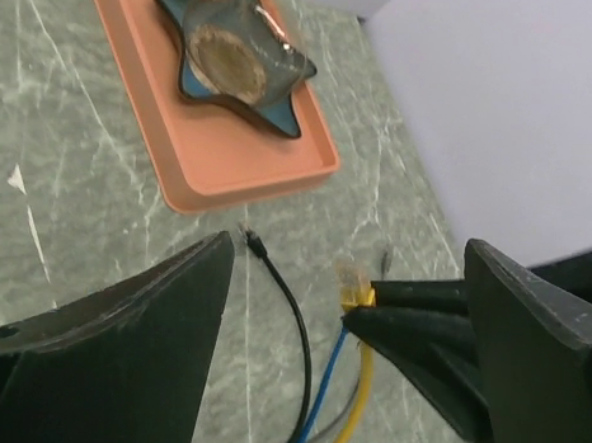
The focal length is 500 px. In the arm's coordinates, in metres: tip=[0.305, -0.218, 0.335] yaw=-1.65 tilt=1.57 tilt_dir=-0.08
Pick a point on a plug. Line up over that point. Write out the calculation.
Plug: at (356, 291)
Where the gripper would land: (22, 430)
Offset right in the image ≈ 0.043 m
Offset up in the image ≈ 0.017 m
Image right, in the arm's axes = (cos(yaw), sin(yaw)) = (cos(-1.65), sin(-1.65)) = (-0.079, -0.997)
Image up, in the arm's axes = (-sin(yaw), cos(yaw)) = (0.997, -0.079)
Move = offset right · image right + offset up · image up = 0.043 · (-0.079, -0.997) + 0.017 · (0.997, -0.079) = (0.014, -0.044) m
Target = tip + move = (0.305, -0.218) + (0.014, -0.044) = (0.319, -0.262) m
Distance to move = √(0.014² + (-0.044)²) = 0.046 m
Already lined up (within 0.02 m)? 0.046 ≥ 0.02, so no
